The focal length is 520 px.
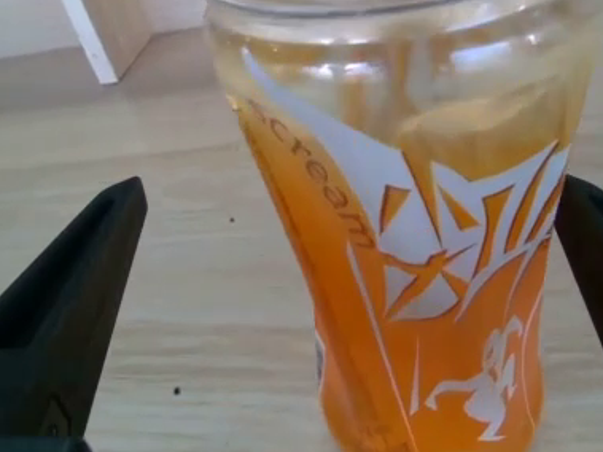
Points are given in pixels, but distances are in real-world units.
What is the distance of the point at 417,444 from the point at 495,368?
3.1 cm

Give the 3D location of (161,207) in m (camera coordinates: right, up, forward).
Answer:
(-0.086, 0.011, 0.320)

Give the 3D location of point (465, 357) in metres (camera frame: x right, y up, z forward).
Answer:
(0.035, -0.028, 0.113)

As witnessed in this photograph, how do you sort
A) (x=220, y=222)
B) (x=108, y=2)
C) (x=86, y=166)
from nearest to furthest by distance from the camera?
(x=220, y=222) → (x=86, y=166) → (x=108, y=2)

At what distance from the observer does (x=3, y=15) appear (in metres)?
0.553

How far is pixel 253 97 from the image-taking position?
0.077m

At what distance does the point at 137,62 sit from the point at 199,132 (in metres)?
0.170

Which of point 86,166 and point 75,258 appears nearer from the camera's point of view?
point 75,258

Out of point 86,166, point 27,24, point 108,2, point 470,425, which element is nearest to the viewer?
point 470,425

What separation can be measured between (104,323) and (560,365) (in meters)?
0.170

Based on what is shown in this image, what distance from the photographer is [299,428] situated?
19.9cm

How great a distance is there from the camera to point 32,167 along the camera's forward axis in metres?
0.391

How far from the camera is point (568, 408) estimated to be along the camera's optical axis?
18.5 centimetres

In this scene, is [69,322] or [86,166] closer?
[69,322]

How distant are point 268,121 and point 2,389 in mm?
52

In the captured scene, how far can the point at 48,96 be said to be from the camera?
0.484 meters

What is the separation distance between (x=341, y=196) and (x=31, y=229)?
1.001 ft

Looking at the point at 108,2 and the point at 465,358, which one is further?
the point at 108,2

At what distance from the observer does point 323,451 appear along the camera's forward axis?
7.53 inches

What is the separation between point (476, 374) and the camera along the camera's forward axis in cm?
11.9

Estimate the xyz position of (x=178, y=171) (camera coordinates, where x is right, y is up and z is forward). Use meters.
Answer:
(-0.081, 0.037, 0.346)

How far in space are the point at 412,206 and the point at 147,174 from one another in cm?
29.9

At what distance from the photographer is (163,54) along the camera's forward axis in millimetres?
496
